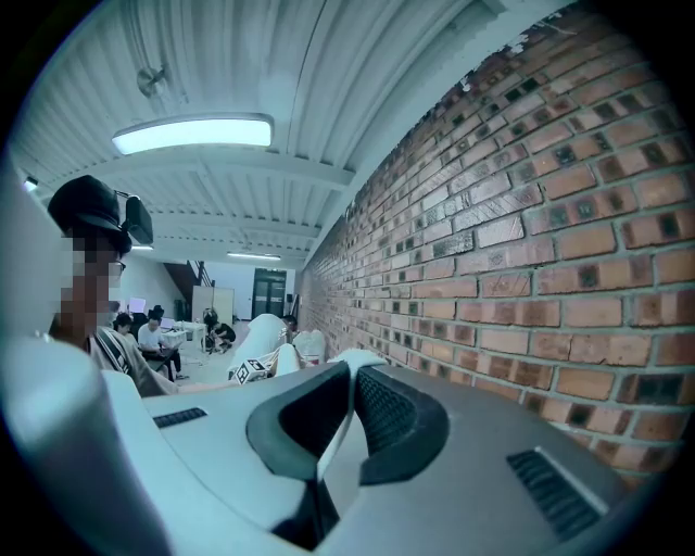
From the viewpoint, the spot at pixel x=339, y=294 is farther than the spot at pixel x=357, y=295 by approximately 0.33 meters.
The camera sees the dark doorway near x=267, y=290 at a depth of 5.53 meters.
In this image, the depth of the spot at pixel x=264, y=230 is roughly 2.58 meters.
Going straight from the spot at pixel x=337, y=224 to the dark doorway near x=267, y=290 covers 4.97 meters.
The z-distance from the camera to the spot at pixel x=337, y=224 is 1.58 meters.
